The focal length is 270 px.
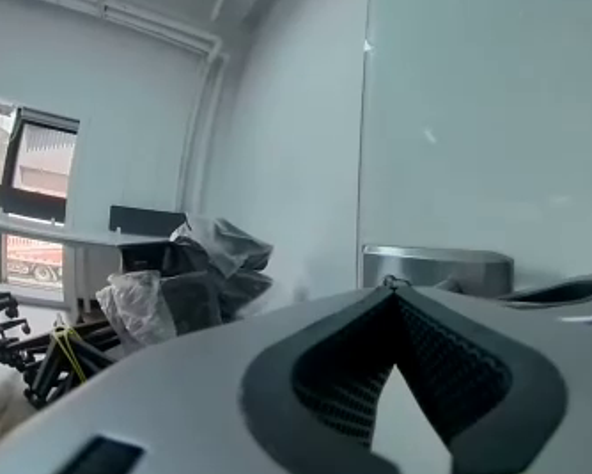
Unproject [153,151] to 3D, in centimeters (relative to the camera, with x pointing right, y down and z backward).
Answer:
(-152.6, -79.2, -276.1)

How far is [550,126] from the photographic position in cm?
17.1

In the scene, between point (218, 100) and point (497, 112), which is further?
point (218, 100)

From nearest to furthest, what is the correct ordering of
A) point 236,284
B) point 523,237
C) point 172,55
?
1. point 523,237
2. point 236,284
3. point 172,55

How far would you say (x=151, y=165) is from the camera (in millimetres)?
2779

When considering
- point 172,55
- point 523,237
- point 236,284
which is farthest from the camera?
point 172,55

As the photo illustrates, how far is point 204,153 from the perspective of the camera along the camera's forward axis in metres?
2.94

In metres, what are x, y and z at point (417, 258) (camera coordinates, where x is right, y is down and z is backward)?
(0.131, 0.029, -0.282)

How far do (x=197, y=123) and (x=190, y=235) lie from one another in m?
2.06

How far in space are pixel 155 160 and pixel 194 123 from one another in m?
0.56

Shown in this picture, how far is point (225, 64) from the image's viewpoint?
2.76 metres

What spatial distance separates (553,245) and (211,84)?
11.047 ft

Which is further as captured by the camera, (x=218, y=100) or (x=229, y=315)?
(x=218, y=100)

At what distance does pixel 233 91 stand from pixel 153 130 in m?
0.96

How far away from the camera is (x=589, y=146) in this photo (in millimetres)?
143

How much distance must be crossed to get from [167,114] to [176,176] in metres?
0.66

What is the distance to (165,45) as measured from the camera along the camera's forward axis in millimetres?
2530

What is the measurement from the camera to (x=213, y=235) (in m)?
1.28

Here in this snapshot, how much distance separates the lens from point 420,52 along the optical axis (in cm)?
28.8

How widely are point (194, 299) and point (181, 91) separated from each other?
93.88 inches

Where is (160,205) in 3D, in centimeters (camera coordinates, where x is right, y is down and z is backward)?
(-142.1, -27.4, -288.1)

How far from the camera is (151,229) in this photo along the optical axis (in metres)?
2.75

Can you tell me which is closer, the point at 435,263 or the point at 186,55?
the point at 435,263
